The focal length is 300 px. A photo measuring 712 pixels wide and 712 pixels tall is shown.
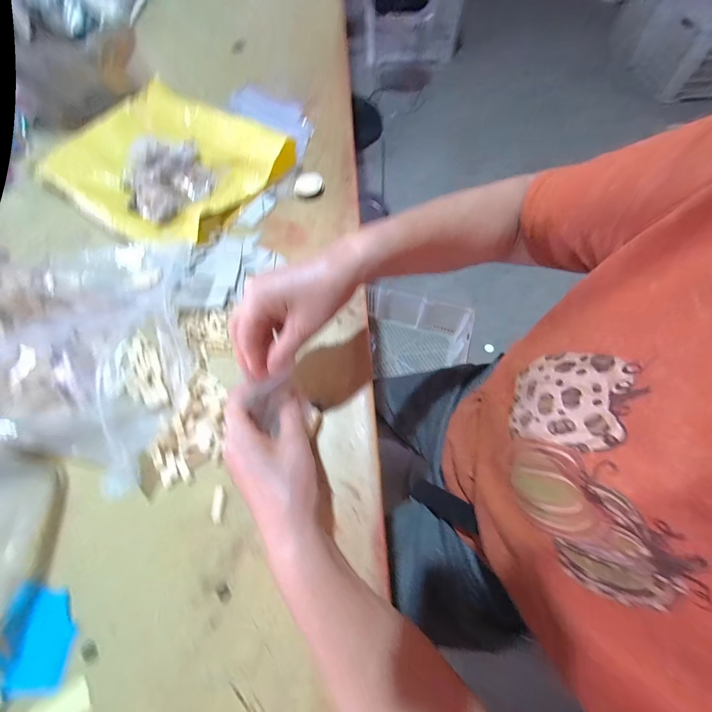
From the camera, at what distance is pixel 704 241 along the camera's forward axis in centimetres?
18.8

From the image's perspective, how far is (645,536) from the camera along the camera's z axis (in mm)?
181

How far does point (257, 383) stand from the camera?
25.5 cm

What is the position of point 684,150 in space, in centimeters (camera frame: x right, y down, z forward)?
(21.1, -13.1, 19.3)

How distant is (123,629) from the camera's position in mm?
266

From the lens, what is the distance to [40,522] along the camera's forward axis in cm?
31.2

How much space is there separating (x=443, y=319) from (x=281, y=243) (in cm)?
85.2

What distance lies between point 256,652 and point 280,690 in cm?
3.3

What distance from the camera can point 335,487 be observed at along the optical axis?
30.0cm

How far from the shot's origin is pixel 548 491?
25.2cm

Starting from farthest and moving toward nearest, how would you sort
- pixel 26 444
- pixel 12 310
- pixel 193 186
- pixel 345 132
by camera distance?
pixel 345 132
pixel 193 186
pixel 12 310
pixel 26 444

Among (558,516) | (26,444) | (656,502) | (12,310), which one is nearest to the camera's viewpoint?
(656,502)

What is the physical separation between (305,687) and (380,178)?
1.70 meters

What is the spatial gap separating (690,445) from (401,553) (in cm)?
37.9

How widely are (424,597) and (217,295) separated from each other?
47.9cm

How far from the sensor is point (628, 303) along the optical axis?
226mm

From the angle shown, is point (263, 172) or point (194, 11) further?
point (194, 11)

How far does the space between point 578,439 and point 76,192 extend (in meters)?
0.74

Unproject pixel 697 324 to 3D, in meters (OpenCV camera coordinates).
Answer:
(0.206, -0.019, 0.182)

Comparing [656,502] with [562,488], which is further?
[562,488]

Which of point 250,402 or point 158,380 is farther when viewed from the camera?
point 158,380

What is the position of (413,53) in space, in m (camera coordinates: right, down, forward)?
(0.382, -2.007, 2.001)

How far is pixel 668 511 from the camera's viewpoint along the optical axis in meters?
0.17
